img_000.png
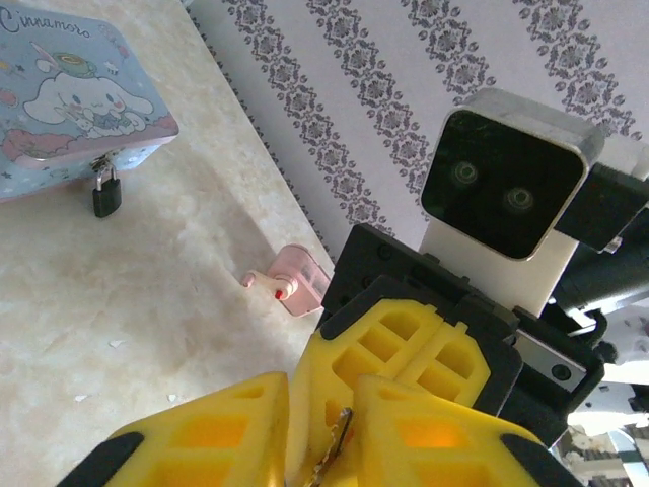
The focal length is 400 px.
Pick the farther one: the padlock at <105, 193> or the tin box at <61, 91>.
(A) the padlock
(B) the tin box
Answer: (A)
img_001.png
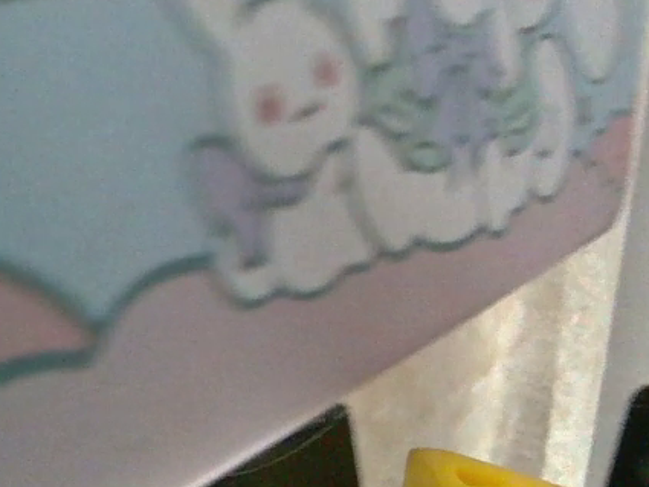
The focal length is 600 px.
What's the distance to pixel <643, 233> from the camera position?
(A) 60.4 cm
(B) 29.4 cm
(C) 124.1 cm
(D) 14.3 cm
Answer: (A)
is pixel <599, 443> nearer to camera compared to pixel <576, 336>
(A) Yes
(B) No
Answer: (B)
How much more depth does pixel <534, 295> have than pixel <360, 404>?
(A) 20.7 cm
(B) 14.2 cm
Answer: (B)
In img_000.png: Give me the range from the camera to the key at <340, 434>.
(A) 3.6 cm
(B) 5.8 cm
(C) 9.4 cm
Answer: (C)
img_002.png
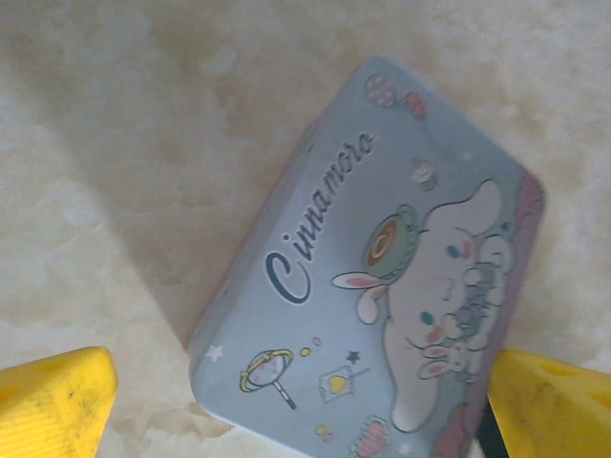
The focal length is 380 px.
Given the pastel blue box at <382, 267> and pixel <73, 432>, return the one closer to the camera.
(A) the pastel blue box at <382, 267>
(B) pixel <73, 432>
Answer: (B)
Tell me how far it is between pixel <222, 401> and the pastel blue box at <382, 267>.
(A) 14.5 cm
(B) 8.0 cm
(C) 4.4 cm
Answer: (B)
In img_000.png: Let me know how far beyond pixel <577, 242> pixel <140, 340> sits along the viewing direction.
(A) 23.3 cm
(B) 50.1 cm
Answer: (A)
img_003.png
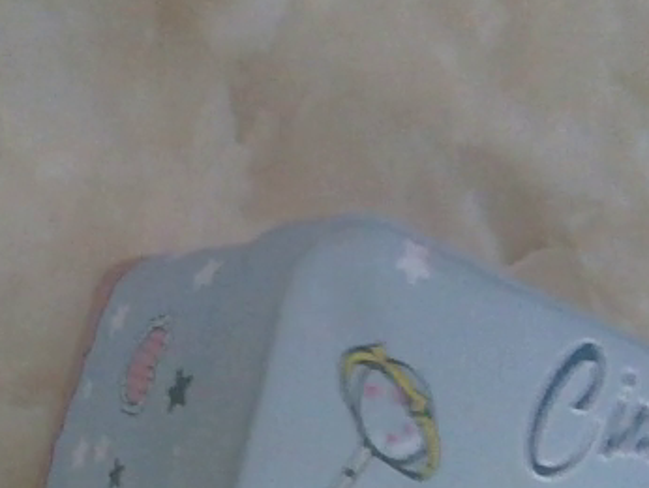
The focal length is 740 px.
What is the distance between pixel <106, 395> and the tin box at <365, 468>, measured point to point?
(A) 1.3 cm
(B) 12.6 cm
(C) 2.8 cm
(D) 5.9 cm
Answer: (D)
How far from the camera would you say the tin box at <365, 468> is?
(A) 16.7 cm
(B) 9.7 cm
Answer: (B)
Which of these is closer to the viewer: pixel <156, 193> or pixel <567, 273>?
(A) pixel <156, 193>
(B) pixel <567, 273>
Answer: (A)
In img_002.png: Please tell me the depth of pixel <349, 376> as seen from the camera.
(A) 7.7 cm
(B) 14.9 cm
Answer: (B)
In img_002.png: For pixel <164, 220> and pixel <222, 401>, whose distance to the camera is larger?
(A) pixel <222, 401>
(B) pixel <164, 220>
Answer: (B)
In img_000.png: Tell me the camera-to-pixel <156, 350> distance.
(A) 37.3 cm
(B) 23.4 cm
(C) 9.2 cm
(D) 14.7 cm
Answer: (A)
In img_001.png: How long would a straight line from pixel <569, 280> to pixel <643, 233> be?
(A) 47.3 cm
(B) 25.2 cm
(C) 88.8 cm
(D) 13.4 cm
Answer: (B)
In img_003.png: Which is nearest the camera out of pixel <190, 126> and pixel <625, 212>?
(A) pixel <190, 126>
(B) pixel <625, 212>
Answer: (A)
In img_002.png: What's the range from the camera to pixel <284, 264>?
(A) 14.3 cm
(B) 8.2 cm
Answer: (A)
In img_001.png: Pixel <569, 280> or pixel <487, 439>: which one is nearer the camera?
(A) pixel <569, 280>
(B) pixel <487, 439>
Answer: (B)
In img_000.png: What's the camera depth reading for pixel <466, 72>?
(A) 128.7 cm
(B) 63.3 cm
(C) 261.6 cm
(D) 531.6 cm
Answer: (B)
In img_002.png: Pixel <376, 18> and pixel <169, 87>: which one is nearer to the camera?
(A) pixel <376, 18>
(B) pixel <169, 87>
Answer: (B)
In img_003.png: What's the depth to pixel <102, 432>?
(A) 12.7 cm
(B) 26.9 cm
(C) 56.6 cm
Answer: (A)
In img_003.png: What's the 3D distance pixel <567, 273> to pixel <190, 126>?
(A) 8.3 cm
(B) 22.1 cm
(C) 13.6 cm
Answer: (C)
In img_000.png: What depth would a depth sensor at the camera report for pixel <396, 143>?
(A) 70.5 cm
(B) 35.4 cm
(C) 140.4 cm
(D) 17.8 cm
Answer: (A)
